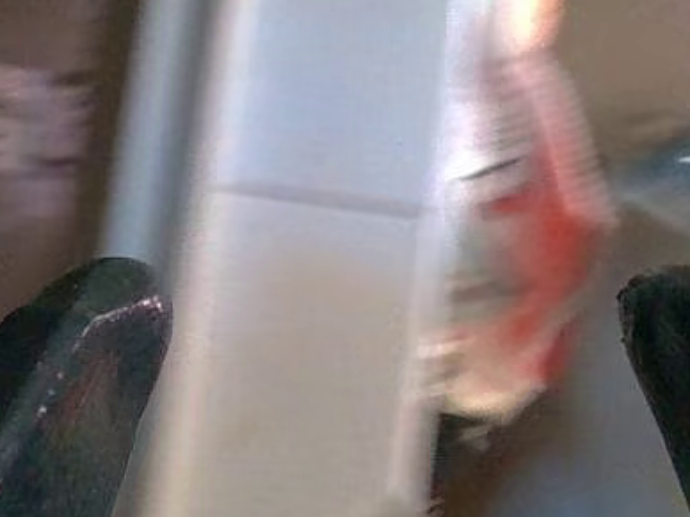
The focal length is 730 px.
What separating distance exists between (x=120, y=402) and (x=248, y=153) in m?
0.357

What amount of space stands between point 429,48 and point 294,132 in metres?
0.099

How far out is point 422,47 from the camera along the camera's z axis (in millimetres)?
444

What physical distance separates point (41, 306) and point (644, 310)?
0.075 m

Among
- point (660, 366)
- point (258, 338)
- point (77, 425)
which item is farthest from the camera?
point (258, 338)

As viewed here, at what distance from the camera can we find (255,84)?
1.429 feet

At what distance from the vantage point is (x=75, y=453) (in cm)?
7.3

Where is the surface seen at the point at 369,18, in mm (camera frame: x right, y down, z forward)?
(15, -148, 441)

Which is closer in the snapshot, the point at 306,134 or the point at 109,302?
the point at 109,302

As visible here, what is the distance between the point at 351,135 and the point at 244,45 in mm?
86

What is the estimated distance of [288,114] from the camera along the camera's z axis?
43.5cm

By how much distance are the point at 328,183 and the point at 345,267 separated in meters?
0.051

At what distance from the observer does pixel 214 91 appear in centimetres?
42.9

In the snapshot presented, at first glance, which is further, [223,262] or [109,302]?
[223,262]

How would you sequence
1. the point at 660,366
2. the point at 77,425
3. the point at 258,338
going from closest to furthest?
1. the point at 77,425
2. the point at 660,366
3. the point at 258,338

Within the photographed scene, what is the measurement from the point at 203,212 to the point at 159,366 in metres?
0.334

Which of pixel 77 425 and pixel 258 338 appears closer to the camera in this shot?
pixel 77 425

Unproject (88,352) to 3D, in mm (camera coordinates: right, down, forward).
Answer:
(-26, 10, 75)

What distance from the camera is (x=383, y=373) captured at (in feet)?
1.400

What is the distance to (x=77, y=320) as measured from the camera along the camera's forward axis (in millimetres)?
76

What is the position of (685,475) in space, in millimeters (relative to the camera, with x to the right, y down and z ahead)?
(41, 26, 88)

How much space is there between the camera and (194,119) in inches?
16.85

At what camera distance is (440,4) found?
0.446 metres
